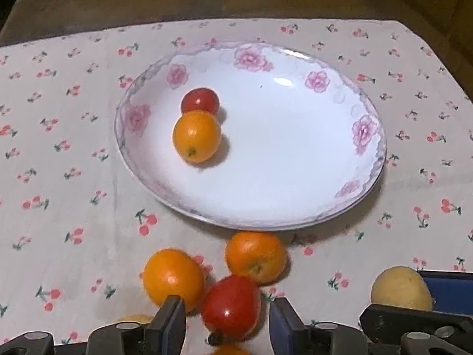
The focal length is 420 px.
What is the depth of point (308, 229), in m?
0.267
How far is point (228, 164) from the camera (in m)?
0.292
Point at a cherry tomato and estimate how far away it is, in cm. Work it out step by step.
Position in the image: (200, 102)
Endpoints: (182, 99), (220, 102)
Span in pixels = √((220 - 182)² + (102 - 99)²) = 38 px
True span ≈ 2.7 cm
Distance = focal length · true span / span in pixels = 420 · 2.7 / 38 = 29.8 cm
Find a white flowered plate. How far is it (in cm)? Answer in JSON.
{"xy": [367, 180], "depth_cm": 25.4}
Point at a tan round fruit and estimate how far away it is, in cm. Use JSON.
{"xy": [401, 289], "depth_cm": 16.5}
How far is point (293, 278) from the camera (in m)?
0.251
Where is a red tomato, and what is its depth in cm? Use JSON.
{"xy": [232, 306], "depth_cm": 21.1}
